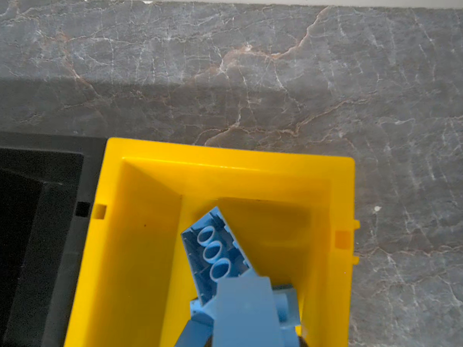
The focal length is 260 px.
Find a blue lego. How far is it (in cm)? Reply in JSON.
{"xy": [217, 260], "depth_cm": 14.0}
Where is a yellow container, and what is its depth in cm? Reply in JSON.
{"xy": [140, 322], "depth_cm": 15.1}
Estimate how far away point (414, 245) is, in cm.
17.9
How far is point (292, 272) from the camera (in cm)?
18.0
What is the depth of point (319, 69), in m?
0.210
